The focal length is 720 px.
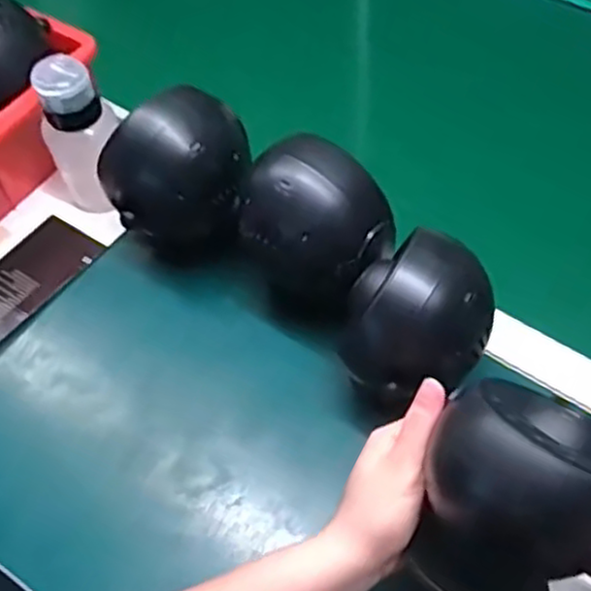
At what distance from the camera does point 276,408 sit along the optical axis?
547mm

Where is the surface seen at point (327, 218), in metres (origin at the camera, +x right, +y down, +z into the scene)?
(0.023, -0.049, 0.512)

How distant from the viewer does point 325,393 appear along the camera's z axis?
1.819ft

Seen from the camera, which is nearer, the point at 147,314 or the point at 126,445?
the point at 126,445

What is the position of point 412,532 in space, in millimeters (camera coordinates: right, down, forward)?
(67, 135, 391)

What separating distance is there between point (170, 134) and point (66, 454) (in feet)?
0.806

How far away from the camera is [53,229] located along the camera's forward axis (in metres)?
0.672

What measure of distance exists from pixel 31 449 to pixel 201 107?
11.51 inches

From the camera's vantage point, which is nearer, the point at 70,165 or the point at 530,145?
the point at 70,165

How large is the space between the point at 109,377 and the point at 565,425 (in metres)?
0.362

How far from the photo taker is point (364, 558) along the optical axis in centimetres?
39.2

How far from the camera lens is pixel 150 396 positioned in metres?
0.567

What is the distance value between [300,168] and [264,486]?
0.226 m

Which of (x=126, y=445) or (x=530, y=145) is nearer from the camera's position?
(x=126, y=445)

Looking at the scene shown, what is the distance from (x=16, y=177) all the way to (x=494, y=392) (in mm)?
489

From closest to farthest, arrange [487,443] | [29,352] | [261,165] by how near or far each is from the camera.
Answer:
1. [487,443]
2. [261,165]
3. [29,352]

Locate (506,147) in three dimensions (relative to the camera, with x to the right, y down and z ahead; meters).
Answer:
(0.243, -0.164, 0.855)

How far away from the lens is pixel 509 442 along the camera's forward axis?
345 millimetres

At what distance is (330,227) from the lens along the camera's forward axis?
513 mm

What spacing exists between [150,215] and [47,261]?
129 millimetres

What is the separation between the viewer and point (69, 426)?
554mm

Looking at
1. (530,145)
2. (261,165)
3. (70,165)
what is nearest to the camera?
(261,165)

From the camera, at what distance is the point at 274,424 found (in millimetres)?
539
